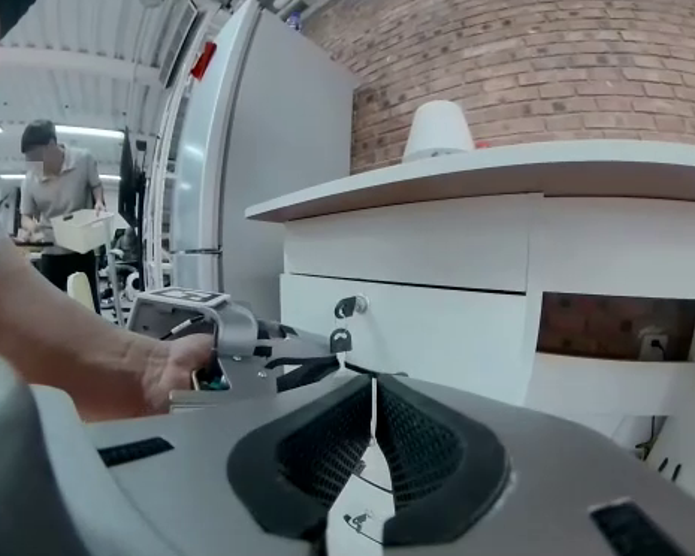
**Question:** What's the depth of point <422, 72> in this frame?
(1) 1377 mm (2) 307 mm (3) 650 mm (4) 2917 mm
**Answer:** 3

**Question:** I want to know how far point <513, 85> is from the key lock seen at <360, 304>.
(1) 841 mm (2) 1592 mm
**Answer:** 1

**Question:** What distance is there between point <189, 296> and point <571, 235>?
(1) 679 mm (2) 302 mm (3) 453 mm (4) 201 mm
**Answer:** 2

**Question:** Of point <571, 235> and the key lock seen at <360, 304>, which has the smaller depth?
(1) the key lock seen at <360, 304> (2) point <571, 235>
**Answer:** 2

